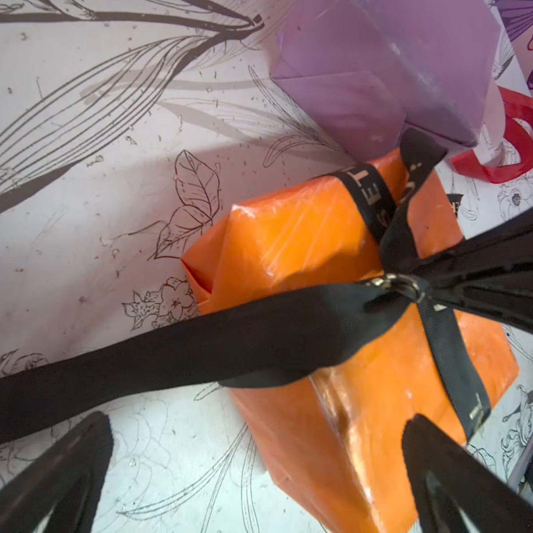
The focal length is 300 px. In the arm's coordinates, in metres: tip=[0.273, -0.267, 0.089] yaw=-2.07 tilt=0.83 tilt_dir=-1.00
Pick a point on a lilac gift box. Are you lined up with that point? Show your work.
Lilac gift box: at (384, 67)
Where the gripper would land if it went straight down: (192, 392)
Gap right in the picture ≈ 0.090 m
Gap up in the picture ≈ 0.175 m
Picture right, in the arm's axes = (cos(yaw), sin(yaw)) = (cos(-2.07), sin(-2.07)) = (-0.479, -0.878)
Picture up, in the arm's axes = (-sin(yaw), cos(yaw)) = (0.878, -0.479)
Move = gap right × picture right + gap up × picture up = 0.090 × (-0.479, -0.878) + 0.175 × (0.878, -0.479) = (0.111, -0.163) m
Target = tip + move = (0.273, -0.267) + (0.111, -0.163) = (0.384, -0.430) m
Length of the move = √(0.111² + (-0.163)²) = 0.197 m
Lined up (within 0.02 m)? 0.197 ≥ 0.02, so no
